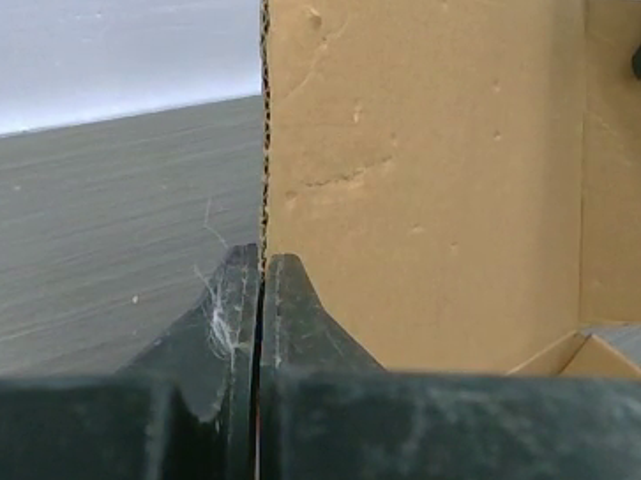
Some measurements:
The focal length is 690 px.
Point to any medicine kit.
No medicine kit visible.
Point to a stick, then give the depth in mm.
Stick not found.
